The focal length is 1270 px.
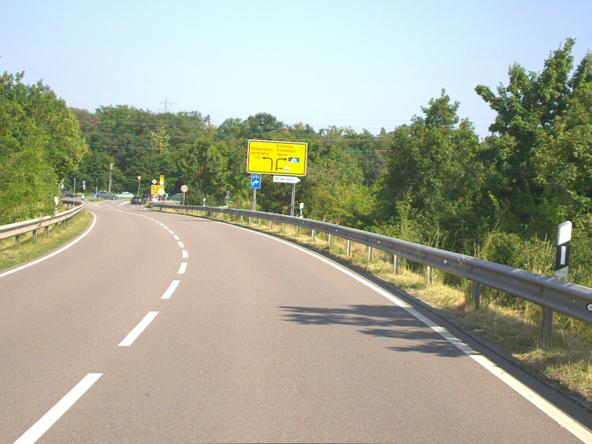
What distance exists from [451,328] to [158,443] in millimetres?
7359

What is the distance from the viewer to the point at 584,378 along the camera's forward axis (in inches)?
412

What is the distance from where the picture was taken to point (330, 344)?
42.4 ft

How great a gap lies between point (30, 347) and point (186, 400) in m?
3.59

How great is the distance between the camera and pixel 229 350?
488 inches

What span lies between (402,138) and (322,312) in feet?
111

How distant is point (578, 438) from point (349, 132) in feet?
199

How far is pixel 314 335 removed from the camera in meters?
13.9

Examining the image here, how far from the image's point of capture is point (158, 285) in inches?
819

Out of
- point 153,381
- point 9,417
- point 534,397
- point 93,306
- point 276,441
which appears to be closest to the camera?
point 276,441

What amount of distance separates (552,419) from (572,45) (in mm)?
24330

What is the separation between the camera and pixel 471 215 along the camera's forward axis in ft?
100

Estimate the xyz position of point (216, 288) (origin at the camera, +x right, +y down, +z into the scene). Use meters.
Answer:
(-1.27, 1.06, 20.22)

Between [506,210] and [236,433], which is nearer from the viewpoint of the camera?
[236,433]

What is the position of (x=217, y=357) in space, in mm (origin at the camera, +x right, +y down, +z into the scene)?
(-739, 1259, 11894)

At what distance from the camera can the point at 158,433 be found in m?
8.11

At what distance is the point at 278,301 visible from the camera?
18097mm

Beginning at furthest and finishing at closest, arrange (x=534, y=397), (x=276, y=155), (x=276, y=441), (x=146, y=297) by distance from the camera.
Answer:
(x=276, y=155) > (x=146, y=297) > (x=534, y=397) > (x=276, y=441)

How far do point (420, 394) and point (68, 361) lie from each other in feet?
11.3

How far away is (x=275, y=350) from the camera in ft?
40.7

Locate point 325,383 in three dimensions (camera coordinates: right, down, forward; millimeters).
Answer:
(235, 1303, 10283)

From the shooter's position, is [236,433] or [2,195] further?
[2,195]

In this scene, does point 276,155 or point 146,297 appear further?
point 276,155
